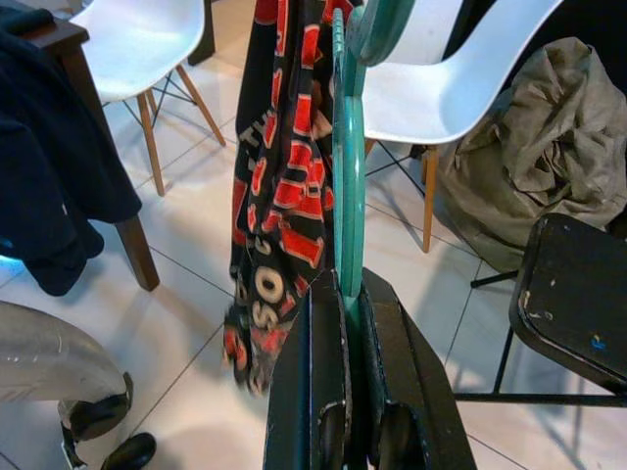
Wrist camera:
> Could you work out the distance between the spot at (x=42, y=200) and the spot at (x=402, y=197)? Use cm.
104.7 cm
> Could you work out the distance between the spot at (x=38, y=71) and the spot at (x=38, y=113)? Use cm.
5.4 cm
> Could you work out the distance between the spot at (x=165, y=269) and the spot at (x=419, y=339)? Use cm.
110.4 cm
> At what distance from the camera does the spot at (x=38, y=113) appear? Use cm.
53.7 cm
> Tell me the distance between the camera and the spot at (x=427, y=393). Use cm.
6.8 cm
